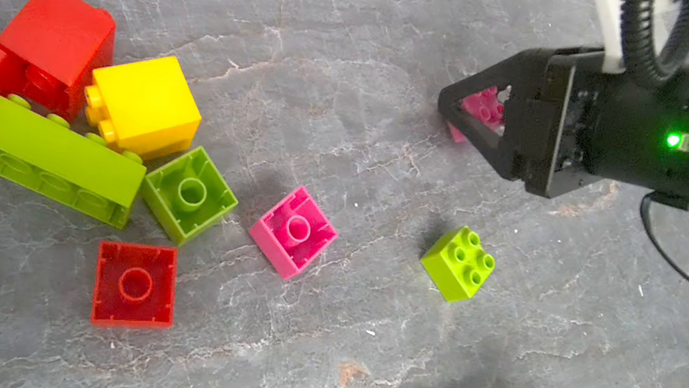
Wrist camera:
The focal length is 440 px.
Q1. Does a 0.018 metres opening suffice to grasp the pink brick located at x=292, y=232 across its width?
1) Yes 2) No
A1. 2

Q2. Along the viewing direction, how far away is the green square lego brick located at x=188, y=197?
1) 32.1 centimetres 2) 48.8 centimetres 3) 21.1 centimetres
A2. 3

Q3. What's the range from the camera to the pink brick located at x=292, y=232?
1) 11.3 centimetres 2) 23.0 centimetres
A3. 2

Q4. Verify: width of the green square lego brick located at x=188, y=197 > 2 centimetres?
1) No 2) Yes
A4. 2

